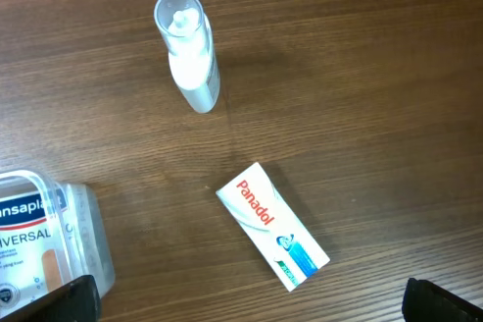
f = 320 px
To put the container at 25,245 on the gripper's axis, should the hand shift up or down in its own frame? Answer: Down.
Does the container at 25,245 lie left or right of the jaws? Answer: Left.
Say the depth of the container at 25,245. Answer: ~10.6 inches.
